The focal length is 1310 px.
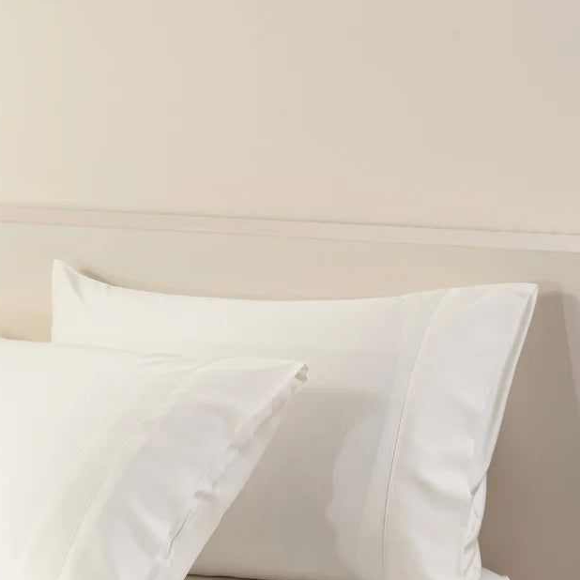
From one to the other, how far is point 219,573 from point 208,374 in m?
0.31

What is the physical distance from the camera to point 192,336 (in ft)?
6.49

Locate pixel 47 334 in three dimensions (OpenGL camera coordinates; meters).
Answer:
(-0.44, -0.08, -2.37)

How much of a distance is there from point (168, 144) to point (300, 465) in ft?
2.68

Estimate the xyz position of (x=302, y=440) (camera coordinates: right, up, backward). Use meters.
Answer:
(0.02, -0.21, -1.84)

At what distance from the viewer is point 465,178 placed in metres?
2.14

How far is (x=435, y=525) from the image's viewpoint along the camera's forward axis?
178 centimetres

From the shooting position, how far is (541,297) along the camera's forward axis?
1.96 metres

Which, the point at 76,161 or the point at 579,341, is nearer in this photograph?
the point at 579,341

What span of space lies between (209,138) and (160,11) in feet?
0.81

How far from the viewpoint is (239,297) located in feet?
7.08

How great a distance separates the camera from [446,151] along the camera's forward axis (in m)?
2.16

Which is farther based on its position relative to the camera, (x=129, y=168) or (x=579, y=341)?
(x=129, y=168)

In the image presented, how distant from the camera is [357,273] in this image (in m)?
2.08

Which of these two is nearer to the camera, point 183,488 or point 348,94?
point 183,488

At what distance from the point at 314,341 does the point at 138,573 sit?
462 mm

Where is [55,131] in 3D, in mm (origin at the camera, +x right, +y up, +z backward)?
(-449, 303, -2535)

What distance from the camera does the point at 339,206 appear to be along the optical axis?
2265mm

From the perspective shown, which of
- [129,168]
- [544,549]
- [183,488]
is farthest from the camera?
[129,168]

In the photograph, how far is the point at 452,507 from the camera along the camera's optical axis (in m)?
1.80

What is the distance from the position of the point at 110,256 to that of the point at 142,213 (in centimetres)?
20

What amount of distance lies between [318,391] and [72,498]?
0.40 m

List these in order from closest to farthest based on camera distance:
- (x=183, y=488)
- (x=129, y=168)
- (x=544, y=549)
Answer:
(x=183, y=488)
(x=544, y=549)
(x=129, y=168)
